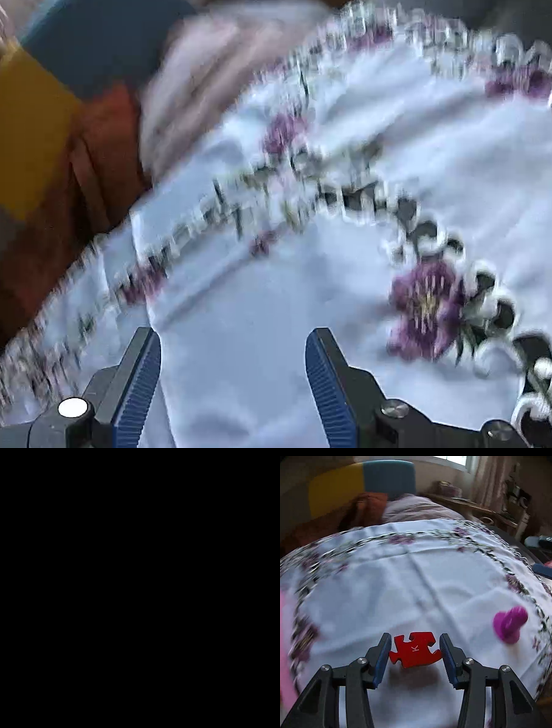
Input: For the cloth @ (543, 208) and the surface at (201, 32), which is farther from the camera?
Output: the surface at (201, 32)
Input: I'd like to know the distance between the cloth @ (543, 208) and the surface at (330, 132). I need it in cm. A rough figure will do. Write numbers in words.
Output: twenty centimetres
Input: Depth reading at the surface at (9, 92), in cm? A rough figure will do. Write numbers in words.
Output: seventy-three centimetres
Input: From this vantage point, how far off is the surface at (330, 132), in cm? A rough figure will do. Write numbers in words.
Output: thirty-two centimetres
